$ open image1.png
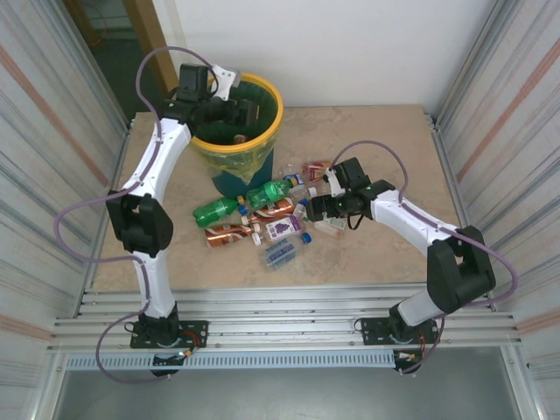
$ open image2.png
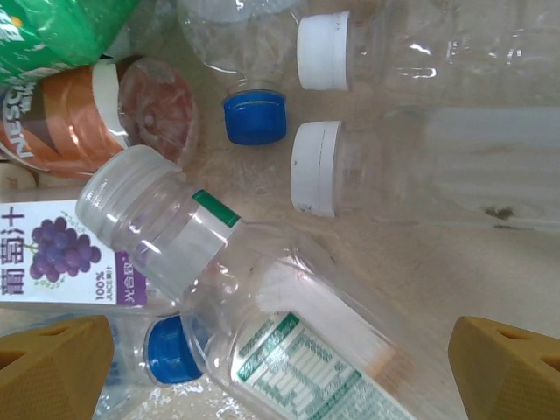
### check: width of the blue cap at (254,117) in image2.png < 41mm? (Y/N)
Y

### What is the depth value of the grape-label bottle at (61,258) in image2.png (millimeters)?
178

